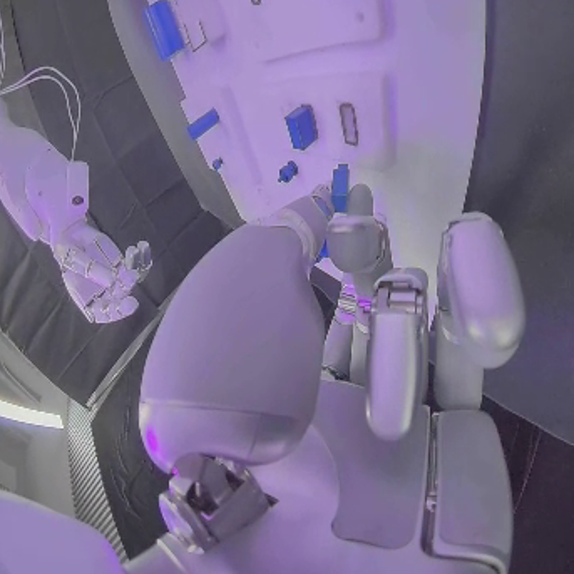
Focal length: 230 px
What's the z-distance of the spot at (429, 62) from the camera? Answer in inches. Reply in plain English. The camera is 2.9 in from the spot at (429, 62).
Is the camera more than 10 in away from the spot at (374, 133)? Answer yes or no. no
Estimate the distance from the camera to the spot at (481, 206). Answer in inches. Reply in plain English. 4.1 in, roughly.
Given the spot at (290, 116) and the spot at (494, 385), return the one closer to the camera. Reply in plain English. The nearer one is the spot at (290, 116).
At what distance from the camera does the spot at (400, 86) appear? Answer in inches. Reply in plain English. About 3.6 in.
